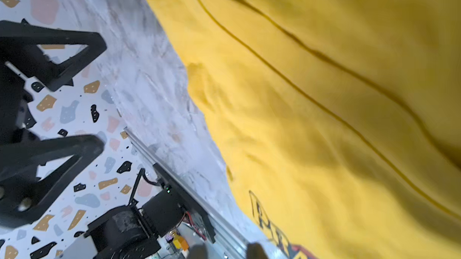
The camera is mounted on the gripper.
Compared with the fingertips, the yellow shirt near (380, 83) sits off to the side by 42 millimeters right.
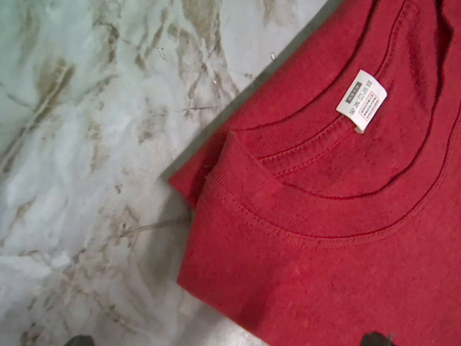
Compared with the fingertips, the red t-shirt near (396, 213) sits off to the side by 91 millimeters right.
